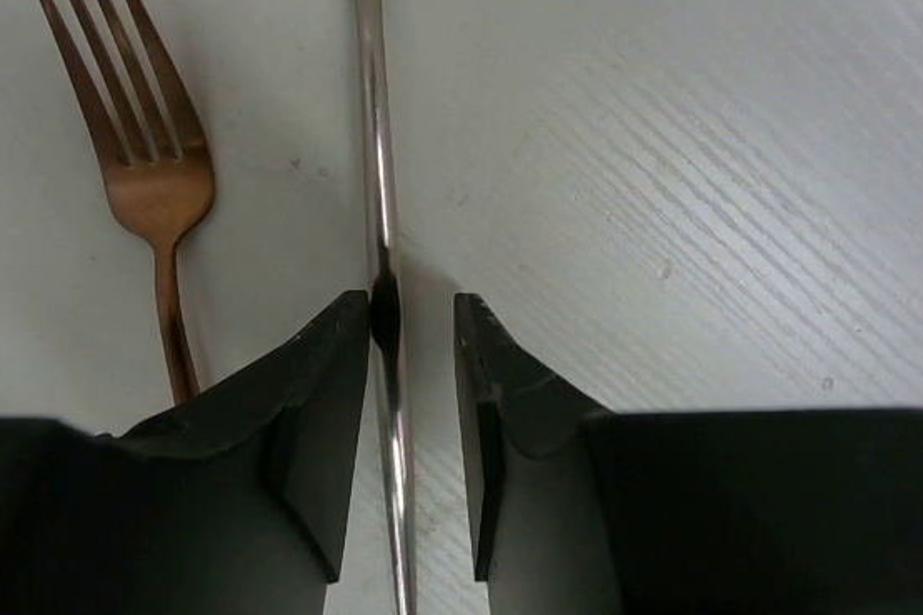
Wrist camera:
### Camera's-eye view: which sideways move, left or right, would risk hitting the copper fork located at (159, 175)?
left

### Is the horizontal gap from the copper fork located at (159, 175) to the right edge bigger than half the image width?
yes

